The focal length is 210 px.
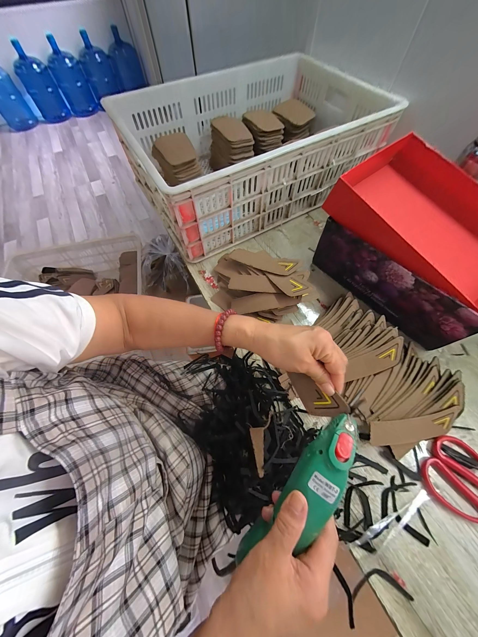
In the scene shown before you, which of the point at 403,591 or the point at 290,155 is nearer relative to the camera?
the point at 403,591

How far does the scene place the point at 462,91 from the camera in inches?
24.22

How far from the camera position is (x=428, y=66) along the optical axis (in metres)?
0.50

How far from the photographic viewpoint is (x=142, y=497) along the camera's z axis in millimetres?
209

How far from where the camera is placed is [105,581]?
16.2 centimetres

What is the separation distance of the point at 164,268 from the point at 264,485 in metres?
0.85

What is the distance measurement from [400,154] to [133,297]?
2.009 feet

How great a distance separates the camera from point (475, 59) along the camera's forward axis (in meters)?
0.54

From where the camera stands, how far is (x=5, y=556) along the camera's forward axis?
12.8cm

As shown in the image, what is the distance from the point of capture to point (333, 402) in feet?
0.80

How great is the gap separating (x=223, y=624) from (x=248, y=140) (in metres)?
0.88

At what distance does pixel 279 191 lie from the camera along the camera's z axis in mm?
514

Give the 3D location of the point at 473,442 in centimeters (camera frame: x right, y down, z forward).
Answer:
(38.0, 20.0, 34.4)

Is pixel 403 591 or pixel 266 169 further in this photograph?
pixel 266 169

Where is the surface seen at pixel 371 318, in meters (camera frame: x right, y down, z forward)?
(0.238, 0.000, 0.383)

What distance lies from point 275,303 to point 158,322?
0.745 ft

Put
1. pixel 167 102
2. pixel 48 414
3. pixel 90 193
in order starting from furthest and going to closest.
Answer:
pixel 90 193 → pixel 167 102 → pixel 48 414

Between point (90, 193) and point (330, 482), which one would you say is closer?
point (330, 482)

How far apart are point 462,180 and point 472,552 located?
2.069 ft

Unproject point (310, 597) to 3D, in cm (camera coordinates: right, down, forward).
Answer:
(5.6, 22.1, 16.8)

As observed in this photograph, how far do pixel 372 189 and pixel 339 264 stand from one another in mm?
234

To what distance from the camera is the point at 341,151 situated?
19.95 inches

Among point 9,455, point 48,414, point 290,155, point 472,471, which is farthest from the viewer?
point 290,155
